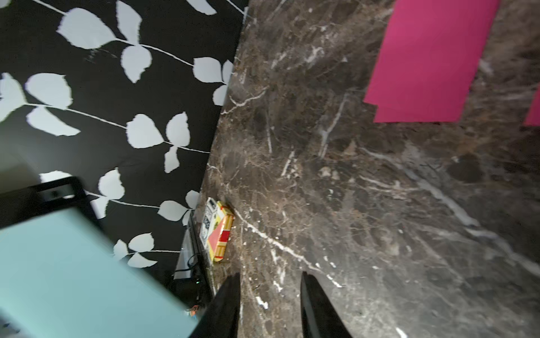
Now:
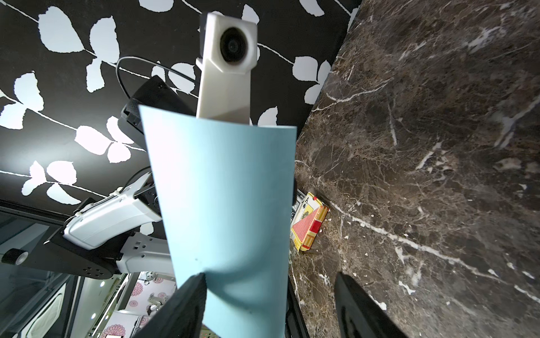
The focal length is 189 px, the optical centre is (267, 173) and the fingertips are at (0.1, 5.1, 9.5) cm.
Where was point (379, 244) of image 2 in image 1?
[263, 248]
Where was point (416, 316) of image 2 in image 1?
[283, 311]
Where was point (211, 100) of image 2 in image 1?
out of view
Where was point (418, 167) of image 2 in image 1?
[282, 174]
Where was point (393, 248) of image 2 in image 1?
[270, 251]
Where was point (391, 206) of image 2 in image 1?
[268, 211]
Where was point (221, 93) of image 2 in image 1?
out of view
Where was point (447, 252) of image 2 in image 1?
[297, 251]
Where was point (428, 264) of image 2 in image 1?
[288, 263]
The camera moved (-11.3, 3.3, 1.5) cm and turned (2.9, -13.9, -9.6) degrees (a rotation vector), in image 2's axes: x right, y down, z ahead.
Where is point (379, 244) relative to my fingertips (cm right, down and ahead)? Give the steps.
Match in image 1: (263, 248)
Lens distortion: small
Corrected for the turn = (263, 248) rotated by (-2.9, 13.9, 9.6) degrees = (296, 263)
Parallax in x = 296 - 379 = -83 px
Pixels from centre = 296 - 267 = 29 px
Depth = (focal length * move right - pixels from centre * move ahead) / parallax = (189 * (-11.3) - 29 * 1.5) / (-83) = (-2135.7 - 43.5) / (-83) = -2179.2 / (-83) = 26.3 cm
Right of the camera: about 15.6 cm
Down from the camera: about 9.1 cm
From the fingertips = (right, down, depth) - fingertips = (15.6, 9.1, 26.3) - (0.1, 5.1, 9.5) = (15.5, 4.0, 16.8) cm
Between the fingers? no
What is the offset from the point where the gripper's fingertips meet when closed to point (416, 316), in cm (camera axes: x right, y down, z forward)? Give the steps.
Match in image 1: (283, 311)
Lens distortion: small
Corrected for the turn = (283, 311) rotated by (-2.9, 13.9, 9.6) degrees = (306, 337)
Parallax in x = 306 - 416 = -110 px
Pixels from centre = 306 - 267 = 39 px
Depth = (focal length * move right - pixels from centre * move ahead) / parallax = (189 * (-11.3) - 39 * 1.5) / (-110) = (-2135.7 - 58.5) / (-110) = -2194.2 / (-110) = 19.9 cm
Right of the camera: about 15.7 cm
Down from the camera: about 14.0 cm
From the fingertips = (right, down, depth) - fingertips = (15.7, 14.0, 19.9) - (0.1, 5.1, 9.5) = (15.6, 8.9, 10.4) cm
Between the fingers? no
